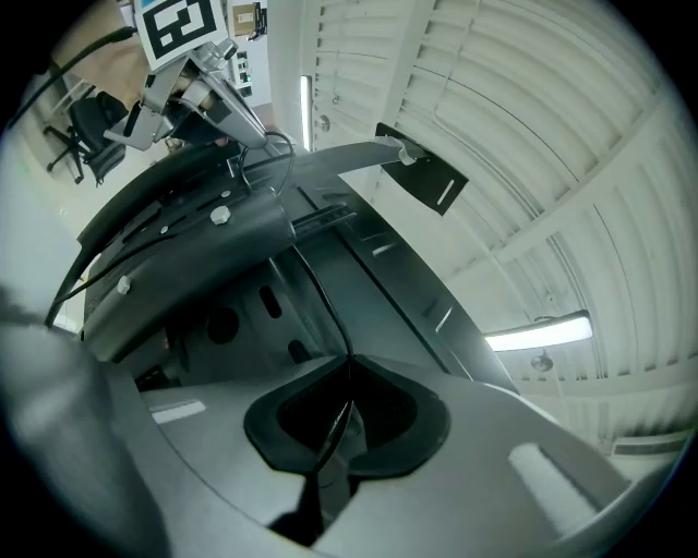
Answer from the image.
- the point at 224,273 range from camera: 9.9 centimeters
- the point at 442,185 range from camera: 29.1 centimeters
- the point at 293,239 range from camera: 12.9 centimeters
